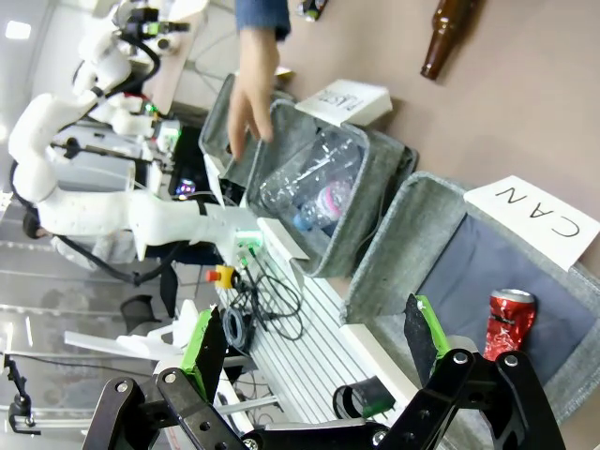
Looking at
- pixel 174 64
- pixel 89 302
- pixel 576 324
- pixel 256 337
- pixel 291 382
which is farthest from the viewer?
pixel 89 302

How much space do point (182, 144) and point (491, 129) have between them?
5.854ft

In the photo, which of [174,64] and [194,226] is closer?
[194,226]

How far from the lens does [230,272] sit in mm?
1112

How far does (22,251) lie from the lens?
10.126 ft

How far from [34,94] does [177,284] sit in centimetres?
342.9

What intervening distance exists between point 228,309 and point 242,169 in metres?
0.591

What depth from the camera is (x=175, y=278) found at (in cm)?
296.9

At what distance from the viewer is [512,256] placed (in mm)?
340

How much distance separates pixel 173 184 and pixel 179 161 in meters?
0.152

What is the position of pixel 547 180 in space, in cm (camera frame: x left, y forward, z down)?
(-27.4, 31.4, -5.7)

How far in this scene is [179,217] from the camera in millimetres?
892

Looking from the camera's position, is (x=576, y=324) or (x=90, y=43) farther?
(x=90, y=43)

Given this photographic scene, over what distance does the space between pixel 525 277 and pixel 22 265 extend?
4436 millimetres

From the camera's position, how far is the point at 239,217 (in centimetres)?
99.7

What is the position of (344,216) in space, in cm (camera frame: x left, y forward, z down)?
(-5.1, 43.5, -1.9)

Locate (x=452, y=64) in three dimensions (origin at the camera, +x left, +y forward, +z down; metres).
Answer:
(-0.215, 0.422, -0.243)

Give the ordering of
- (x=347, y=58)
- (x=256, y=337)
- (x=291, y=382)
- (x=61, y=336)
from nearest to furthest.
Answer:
(x=347, y=58)
(x=291, y=382)
(x=256, y=337)
(x=61, y=336)

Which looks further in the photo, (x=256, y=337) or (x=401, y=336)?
(x=256, y=337)

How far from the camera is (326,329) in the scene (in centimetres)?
76.7

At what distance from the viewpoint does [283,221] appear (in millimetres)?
633

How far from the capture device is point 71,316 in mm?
3018

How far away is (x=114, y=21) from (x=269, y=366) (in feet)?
3.395
